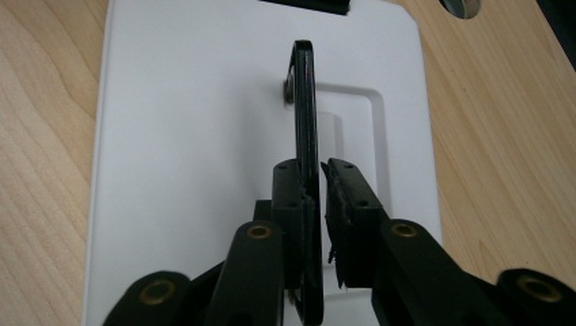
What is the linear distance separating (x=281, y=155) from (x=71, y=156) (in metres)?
0.104

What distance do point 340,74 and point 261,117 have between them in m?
0.053

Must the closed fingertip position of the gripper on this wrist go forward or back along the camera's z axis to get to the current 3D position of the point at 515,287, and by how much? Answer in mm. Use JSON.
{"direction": "back", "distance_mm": 58}

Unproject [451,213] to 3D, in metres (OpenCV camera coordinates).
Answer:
(0.115, 0.036, 0.206)

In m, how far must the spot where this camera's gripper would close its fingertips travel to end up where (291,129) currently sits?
0.046

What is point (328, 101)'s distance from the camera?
0.165 m

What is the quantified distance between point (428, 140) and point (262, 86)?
0.104 m

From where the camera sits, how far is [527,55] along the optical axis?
257mm

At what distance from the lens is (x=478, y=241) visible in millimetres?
209

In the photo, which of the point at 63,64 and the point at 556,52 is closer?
the point at 63,64

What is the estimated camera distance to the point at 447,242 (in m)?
0.201

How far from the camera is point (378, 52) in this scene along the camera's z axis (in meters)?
0.176

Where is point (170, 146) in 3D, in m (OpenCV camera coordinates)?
(-0.053, -0.008, 0.133)

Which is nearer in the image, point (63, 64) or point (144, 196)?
point (144, 196)

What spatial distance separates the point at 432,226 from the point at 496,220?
3.45 inches

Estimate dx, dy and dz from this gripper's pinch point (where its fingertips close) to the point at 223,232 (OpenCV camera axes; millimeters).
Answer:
(-38, 25, 20)

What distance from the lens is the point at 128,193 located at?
0.410 ft

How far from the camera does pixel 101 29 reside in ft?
0.520

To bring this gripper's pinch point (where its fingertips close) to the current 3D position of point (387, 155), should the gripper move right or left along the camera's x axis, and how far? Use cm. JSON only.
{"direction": "right", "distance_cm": 4.8}

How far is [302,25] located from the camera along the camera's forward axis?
16.3 cm

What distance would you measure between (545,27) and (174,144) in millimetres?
338

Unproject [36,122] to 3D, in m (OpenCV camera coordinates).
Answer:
(-0.122, -0.019, 0.142)

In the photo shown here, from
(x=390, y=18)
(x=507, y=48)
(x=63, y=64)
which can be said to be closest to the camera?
(x=63, y=64)

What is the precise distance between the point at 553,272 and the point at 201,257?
0.864 feet

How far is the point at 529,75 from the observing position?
0.253 m

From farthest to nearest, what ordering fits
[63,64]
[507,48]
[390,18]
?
[507,48], [390,18], [63,64]
